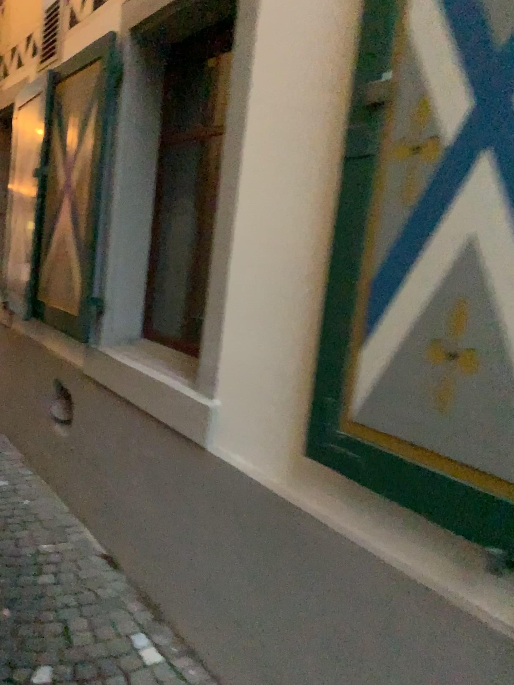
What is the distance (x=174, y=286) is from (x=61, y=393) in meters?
1.09

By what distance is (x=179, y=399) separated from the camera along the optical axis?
7.09ft

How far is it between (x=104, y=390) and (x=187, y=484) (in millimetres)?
932

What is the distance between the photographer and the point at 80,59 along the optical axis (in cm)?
322

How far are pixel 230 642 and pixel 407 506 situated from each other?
3.13 ft

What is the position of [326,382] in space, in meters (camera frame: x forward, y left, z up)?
(1.58, -0.20, -0.13)

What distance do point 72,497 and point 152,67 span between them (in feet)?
7.43

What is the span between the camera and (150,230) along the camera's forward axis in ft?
9.44

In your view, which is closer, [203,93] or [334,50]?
[334,50]

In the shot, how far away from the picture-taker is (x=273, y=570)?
1689 mm

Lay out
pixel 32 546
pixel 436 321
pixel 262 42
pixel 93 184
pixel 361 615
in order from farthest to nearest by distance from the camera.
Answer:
pixel 93 184, pixel 32 546, pixel 262 42, pixel 361 615, pixel 436 321

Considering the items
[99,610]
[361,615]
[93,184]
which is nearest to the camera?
[361,615]

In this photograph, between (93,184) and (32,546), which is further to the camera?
(93,184)

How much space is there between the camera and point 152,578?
231cm

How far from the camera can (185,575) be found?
2104mm

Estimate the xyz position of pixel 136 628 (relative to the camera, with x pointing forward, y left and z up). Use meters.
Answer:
(2.10, 0.44, -1.09)

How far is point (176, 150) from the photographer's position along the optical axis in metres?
2.88

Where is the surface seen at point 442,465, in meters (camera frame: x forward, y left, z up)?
(1.17, -0.38, -0.27)

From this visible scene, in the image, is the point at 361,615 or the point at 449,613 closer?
the point at 449,613

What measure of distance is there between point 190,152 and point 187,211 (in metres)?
0.30

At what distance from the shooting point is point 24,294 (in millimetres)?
3674

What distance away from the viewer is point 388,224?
130cm

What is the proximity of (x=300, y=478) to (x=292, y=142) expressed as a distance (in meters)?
1.00
